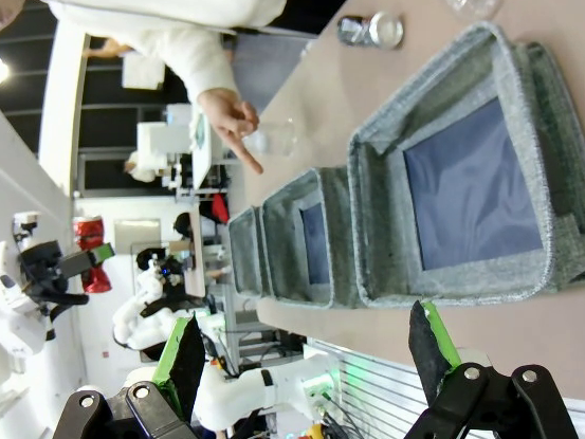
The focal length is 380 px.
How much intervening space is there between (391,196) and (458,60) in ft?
0.737

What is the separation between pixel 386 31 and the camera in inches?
18.14

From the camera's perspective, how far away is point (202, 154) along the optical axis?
2.229 meters

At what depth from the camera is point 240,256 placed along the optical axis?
1.133m

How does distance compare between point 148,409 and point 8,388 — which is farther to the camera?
point 8,388

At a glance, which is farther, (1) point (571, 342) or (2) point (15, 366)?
(2) point (15, 366)

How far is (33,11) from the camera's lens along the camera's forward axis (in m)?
4.423

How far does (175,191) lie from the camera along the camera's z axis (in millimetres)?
6009

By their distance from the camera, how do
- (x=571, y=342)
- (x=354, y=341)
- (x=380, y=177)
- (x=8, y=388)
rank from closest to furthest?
(x=571, y=342)
(x=380, y=177)
(x=354, y=341)
(x=8, y=388)

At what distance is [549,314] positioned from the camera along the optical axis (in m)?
0.295

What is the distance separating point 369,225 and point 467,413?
0.415 meters

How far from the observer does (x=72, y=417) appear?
8.0 centimetres

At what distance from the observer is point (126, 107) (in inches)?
221.65

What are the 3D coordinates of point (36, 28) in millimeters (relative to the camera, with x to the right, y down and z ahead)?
(-3952, -2948, 4490)

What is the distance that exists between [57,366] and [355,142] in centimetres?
445.8

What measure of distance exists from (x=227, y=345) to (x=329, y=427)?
1.459m

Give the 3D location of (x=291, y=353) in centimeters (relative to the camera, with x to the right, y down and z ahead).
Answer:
(-0.8, 99.7, 276.2)

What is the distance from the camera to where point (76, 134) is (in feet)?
16.792

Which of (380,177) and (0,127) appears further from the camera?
(0,127)

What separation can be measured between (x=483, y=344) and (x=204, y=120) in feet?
6.540

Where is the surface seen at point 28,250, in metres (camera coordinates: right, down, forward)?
(-0.424, 0.050, 0.518)

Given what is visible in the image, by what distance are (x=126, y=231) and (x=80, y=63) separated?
2.754m

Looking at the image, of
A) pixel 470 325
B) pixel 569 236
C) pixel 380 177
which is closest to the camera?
pixel 569 236
